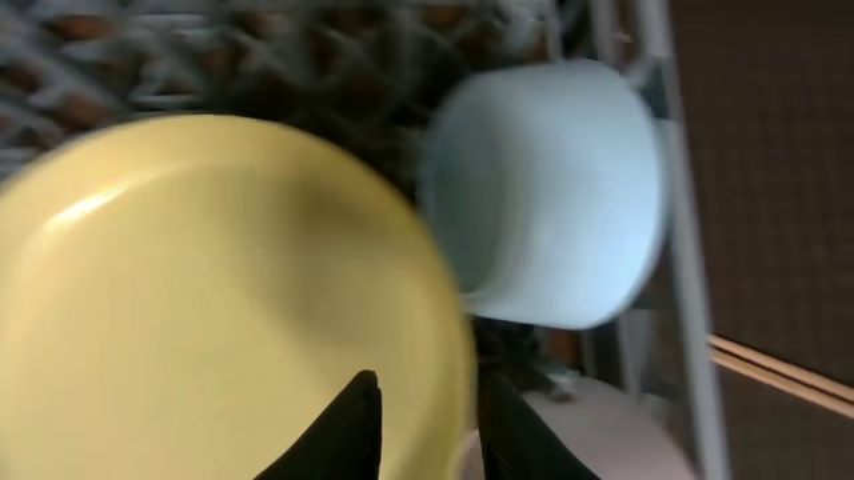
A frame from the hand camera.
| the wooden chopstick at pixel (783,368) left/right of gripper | right |
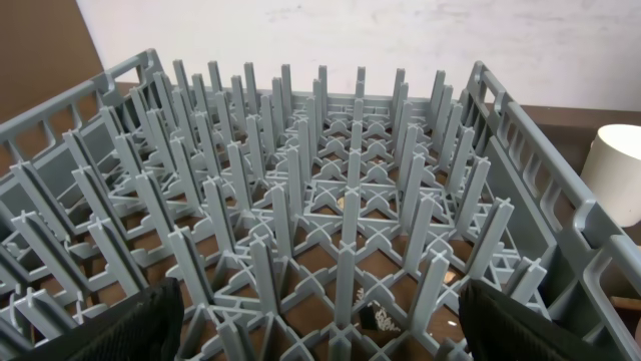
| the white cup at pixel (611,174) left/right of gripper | right |
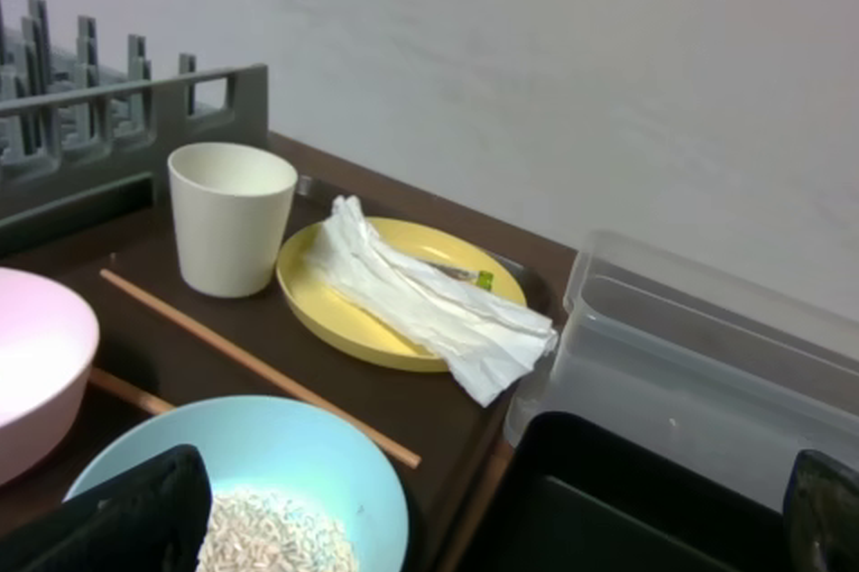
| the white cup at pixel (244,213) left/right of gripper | left |
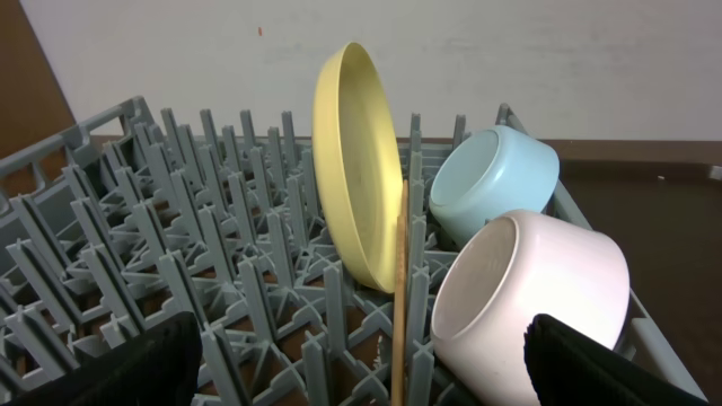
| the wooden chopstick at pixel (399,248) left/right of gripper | right |
